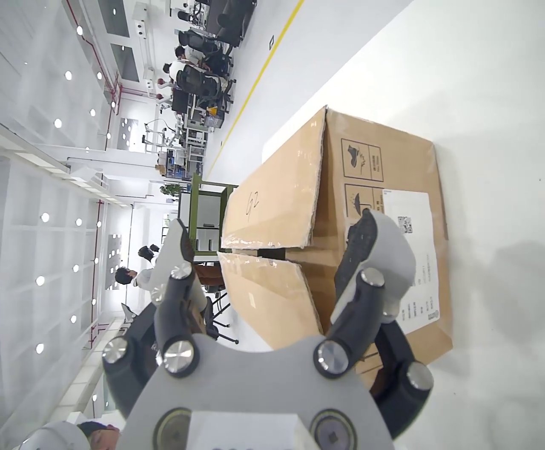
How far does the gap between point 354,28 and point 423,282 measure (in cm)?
157.4

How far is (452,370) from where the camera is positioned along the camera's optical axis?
0.650ft

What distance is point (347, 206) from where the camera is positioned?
15.4 cm

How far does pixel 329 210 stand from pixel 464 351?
8.69 inches

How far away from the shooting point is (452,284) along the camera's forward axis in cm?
20.7

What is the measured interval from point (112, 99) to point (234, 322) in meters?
6.50

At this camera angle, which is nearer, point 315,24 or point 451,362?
point 451,362

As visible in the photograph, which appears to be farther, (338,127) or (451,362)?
(451,362)

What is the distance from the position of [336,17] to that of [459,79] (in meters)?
1.66

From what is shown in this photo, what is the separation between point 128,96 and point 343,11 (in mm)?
6418

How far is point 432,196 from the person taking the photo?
8.00 inches

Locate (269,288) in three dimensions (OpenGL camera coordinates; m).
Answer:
(0.006, -0.077, -0.219)

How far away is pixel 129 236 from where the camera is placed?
613.2 cm

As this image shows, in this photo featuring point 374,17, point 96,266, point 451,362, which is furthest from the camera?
point 96,266

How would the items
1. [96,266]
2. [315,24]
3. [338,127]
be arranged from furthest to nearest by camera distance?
[96,266] > [315,24] > [338,127]

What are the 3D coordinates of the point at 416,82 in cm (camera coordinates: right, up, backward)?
(19.1, 16.8, -23.6)

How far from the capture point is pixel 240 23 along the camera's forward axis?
3229mm

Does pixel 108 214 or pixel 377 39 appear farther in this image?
pixel 108 214

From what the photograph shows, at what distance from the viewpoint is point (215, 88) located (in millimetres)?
3833

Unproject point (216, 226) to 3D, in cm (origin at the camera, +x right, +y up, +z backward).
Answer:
(-48.9, -10.7, -211.6)

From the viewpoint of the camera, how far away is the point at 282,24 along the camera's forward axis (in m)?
2.11

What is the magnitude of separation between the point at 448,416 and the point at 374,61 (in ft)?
1.54

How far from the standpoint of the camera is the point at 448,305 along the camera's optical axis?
19.9 centimetres
